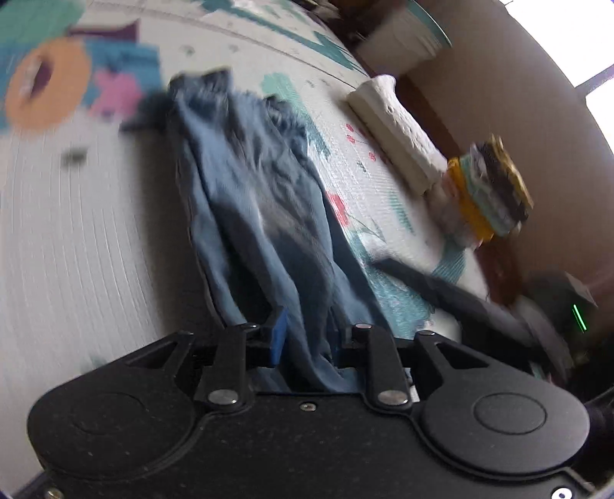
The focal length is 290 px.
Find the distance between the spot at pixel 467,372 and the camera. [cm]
6.5 centimeters
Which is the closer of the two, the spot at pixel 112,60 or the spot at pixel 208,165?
the spot at pixel 208,165
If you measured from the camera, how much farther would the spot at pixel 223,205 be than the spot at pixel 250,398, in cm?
13.8 centimeters
